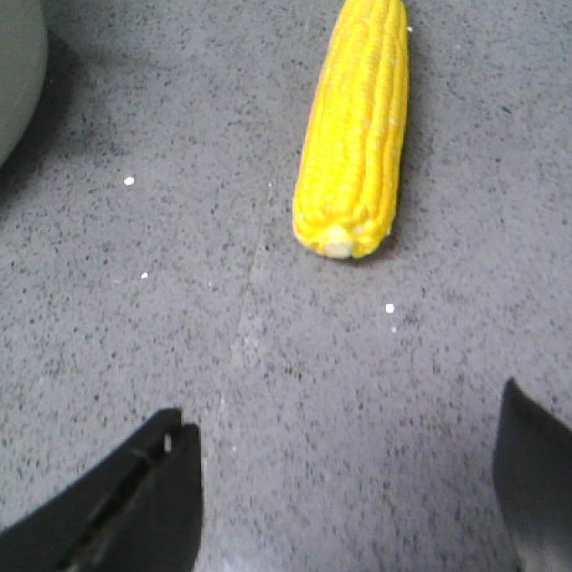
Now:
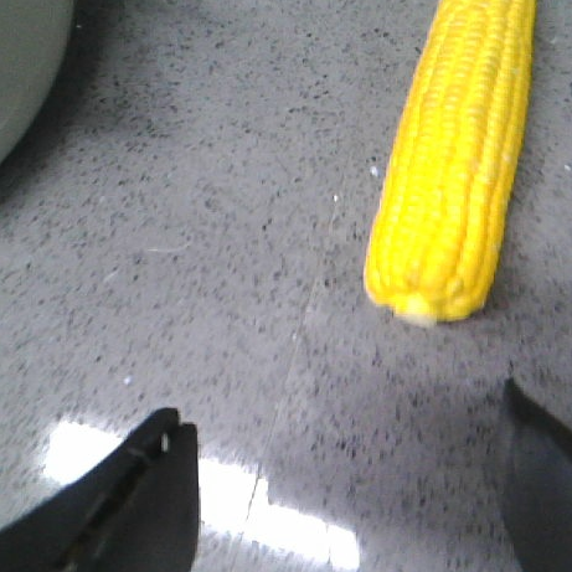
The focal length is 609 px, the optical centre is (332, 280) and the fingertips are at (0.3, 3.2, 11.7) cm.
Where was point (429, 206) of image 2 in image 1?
[334, 154]
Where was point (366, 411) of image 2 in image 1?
[308, 341]
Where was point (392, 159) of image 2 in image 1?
[307, 133]
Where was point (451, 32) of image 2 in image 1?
[342, 41]
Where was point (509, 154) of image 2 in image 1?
[395, 119]
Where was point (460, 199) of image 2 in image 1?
[358, 146]
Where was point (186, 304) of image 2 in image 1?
[150, 277]
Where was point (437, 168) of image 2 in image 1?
[338, 128]
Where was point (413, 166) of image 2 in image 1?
[321, 131]
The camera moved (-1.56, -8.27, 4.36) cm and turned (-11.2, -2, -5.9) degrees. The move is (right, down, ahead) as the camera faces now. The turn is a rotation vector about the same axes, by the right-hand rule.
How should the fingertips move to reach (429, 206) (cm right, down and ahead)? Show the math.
Match in image 1: (334, 154)
Lens distortion: small
Without the rotation = (334, 154) rotated by (11.2, 2, 5.9) degrees = (376, 25)
Parallax in y = 25 − 206 = -181 px
Pixels from centre = 25 − 280 = -255 px
Depth = (focal length × move down − pixels from centre × move ahead) / parallax = (609 × (-8.27) − (-255) × 4.36) / (-181) = (-5036.43 − (-1111.8)) / (-181) = -3924.63 / (-181) = 21.7 cm
Right of the camera = (x − centre x) × depth / focal length = (429 − 332) × 21.7 / 609 = 3.5 cm
Down from the camera = (y − centre y) × depth / focal length = (206 − 280) × 21.7 / 609 = -2.6 cm
From the fingertips = (right, down, depth) − fingertips = (3.5, -2.6, 21.7) − (0.3, 3.2, 11.7) = (3.2, -5.8, 10.0) cm
Would closing now pinch that exact spot? no
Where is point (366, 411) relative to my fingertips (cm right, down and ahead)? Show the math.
Match in image 1: (308, 341)
Lens distortion: small
Without the rotation = (308, 341) rotated by (11.2, 2, 5.9) degrees = (329, 220)
Parallax in y = 220 − 411 = -191 px
Pixels from centre = 220 − 280 = -60 px
Depth = (focal length × move down − pixels from centre × move ahead) / parallax = (609 × (-8.27) − (-60) × 4.36) / (-191) = (-5036.43 − (-261.6)) / (-191) = -4774.83 / (-191) = 25.0 cm
Right of the camera = (x − centre x) × depth / focal length = (366 − 332) × 25.0 / 609 = 1.4 cm
Down from the camera = (y − centre y) × depth / focal length = (411 − 280) × 25.0 / 609 = 5.4 cm
From the fingertips = (right, down, depth) − fingertips = (1.4, 5.4, 25.0) − (0.3, 3.2, 11.7) = (1.1, 2.2, 13.3) cm
Would closing now pinch that exact spot? no
